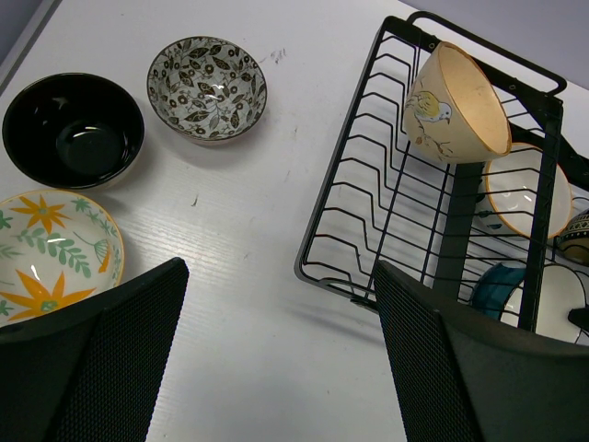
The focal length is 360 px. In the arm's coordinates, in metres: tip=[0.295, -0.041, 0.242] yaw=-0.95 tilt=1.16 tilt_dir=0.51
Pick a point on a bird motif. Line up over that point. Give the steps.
Bird motif: pixel (430, 110)
Going straight down, the gripper lands at: (231, 299)
Error right in the image ~ 0.145 m
Error up in the image ~ 0.152 m
Image right, in the arm's axes = (cos(yaw), sin(yaw)) = (cos(-0.95), sin(-0.95)) = (0.582, -0.813)
Image up, in the arm's axes = (-sin(yaw), cos(yaw)) = (0.813, 0.582)
Move = error right * image right + error up * image up = 0.145 * (0.582, -0.813) + 0.152 * (0.813, 0.582) = (0.208, -0.029) m
Target = tip + move = (0.295, -0.041) + (0.208, -0.029) = (0.503, -0.070) m
Length of the move = sqrt(0.208**2 + (-0.029)**2) = 0.210 m
Already lined up (within 0.02 m)? 0.210 >= 0.02, so no
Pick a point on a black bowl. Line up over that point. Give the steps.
Black bowl: pixel (72, 128)
Going straight down, the gripper lands at: (231, 299)
Error right in the image ~ -0.168 m
Error up in the image ~ 0.158 m
Image right, in the arm's axes = (cos(yaw), sin(yaw)) = (cos(-0.95), sin(-0.95)) = (0.582, -0.813)
Image up, in the arm's axes = (-sin(yaw), cos(yaw)) = (0.813, 0.582)
Move = error right * image right + error up * image up = -0.168 * (0.582, -0.813) + 0.158 * (0.813, 0.582) = (0.031, 0.229) m
Target = tip + move = (0.295, -0.041) + (0.031, 0.229) = (0.326, 0.188) m
Length of the move = sqrt(0.031**2 + 0.229**2) = 0.231 m
Already lined up (within 0.02 m)? 0.231 >= 0.02, so no
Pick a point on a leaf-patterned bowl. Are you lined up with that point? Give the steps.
Leaf-patterned bowl: pixel (205, 83)
Going straight down, the gripper lands at: (231, 299)
Error right in the image ~ -0.045 m
Error up in the image ~ 0.235 m
Image right, in the arm's axes = (cos(yaw), sin(yaw)) = (cos(-0.95), sin(-0.95)) = (0.582, -0.813)
Image up, in the arm's axes = (-sin(yaw), cos(yaw)) = (0.813, 0.582)
Move = error right * image right + error up * image up = -0.045 * (0.582, -0.813) + 0.235 * (0.813, 0.582) = (0.165, 0.173) m
Target = tip + move = (0.295, -0.041) + (0.165, 0.173) = (0.460, 0.132) m
Length of the move = sqrt(0.165**2 + 0.173**2) = 0.239 m
Lined up (within 0.02 m)? 0.239 >= 0.02, so no
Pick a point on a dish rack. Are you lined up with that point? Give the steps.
Dish rack: pixel (399, 207)
Going straight down, the gripper lands at: (231, 299)
Error right in the image ~ 0.196 m
Error up in the image ~ 0.114 m
Image right, in the arm's axes = (cos(yaw), sin(yaw)) = (cos(-0.95), sin(-0.95)) = (0.582, -0.813)
Image up, in the arm's axes = (-sin(yaw), cos(yaw)) = (0.813, 0.582)
Move = error right * image right + error up * image up = 0.196 * (0.582, -0.813) + 0.114 * (0.813, 0.582) = (0.207, -0.093) m
Target = tip + move = (0.295, -0.041) + (0.207, -0.093) = (0.502, -0.134) m
Length of the move = sqrt(0.207**2 + (-0.093)**2) = 0.227 m
Lined up (within 0.02 m)? 0.227 >= 0.02, so no
